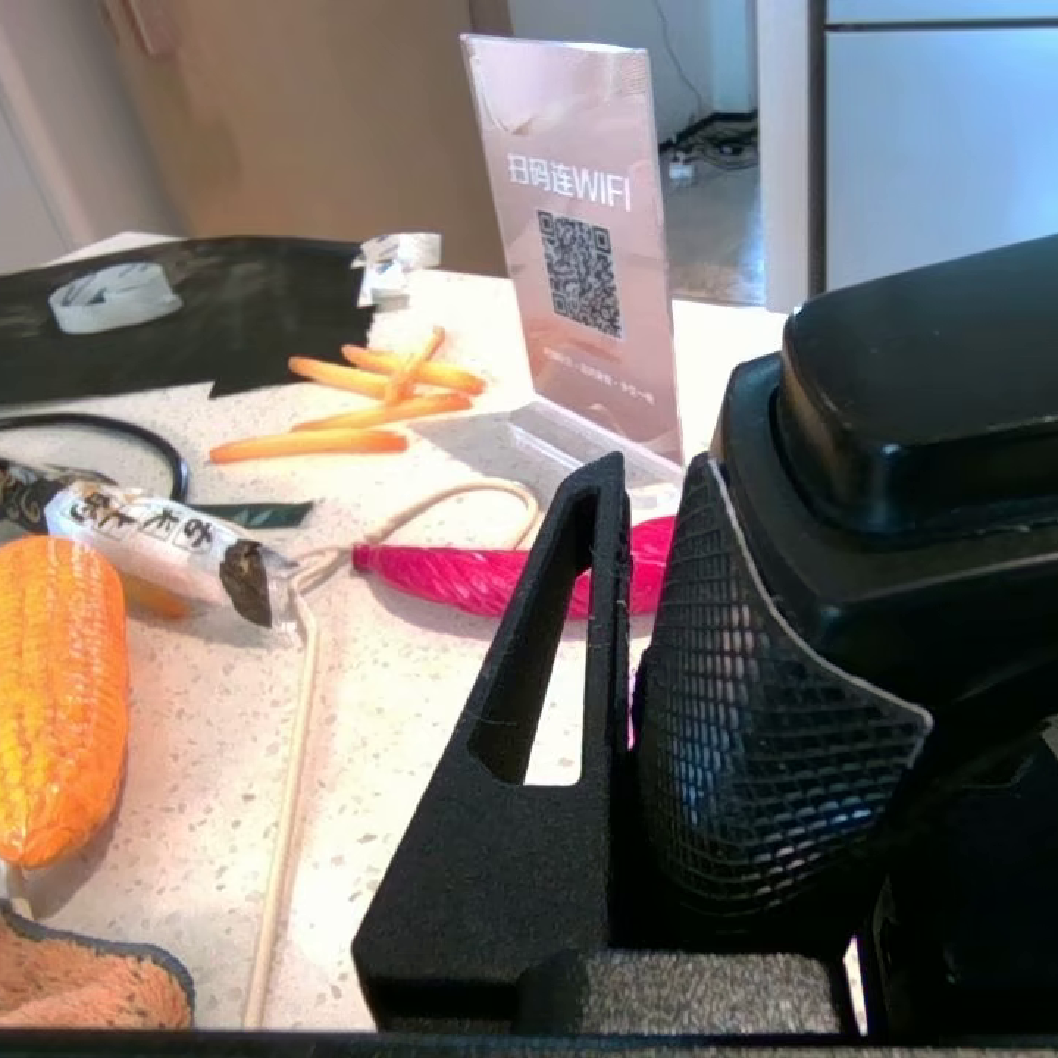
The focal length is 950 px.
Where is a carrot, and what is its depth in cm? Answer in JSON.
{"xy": [303, 443], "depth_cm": 43.7}
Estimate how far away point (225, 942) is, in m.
0.242
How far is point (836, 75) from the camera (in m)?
1.554
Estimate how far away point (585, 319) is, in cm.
38.4
